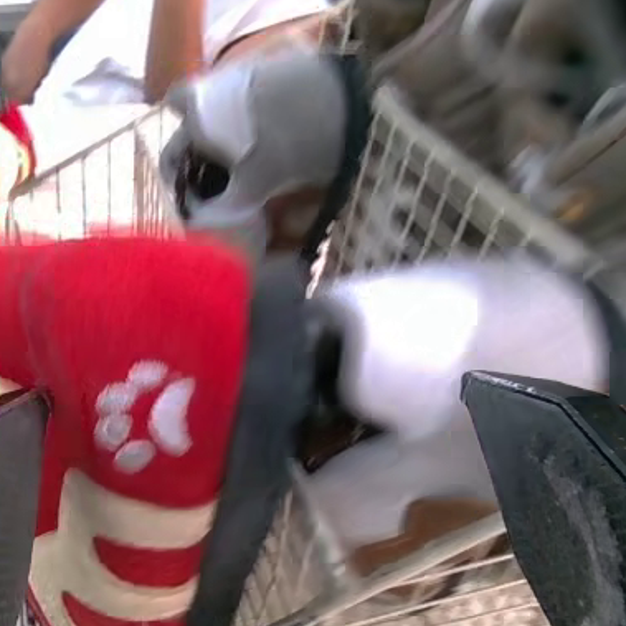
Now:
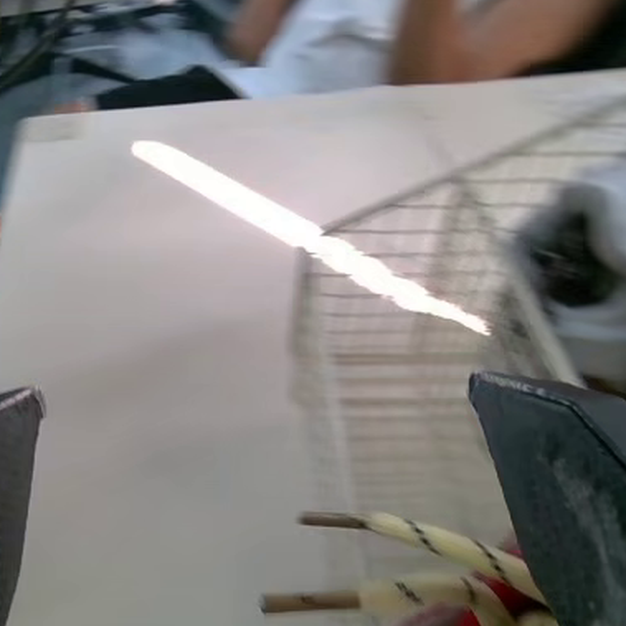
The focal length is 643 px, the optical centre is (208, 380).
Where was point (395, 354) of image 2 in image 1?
hidden
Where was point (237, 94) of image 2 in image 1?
hidden
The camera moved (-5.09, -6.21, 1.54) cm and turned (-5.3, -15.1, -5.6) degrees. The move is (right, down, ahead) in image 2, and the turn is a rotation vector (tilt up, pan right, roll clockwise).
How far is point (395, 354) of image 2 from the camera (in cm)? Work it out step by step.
Match in image 1: hidden, so can't triangulate
Estimated depth ≈ 40.2 cm
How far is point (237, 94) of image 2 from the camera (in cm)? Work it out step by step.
Match in image 1: hidden, so can't triangulate
Estimated depth ≈ 95.4 cm
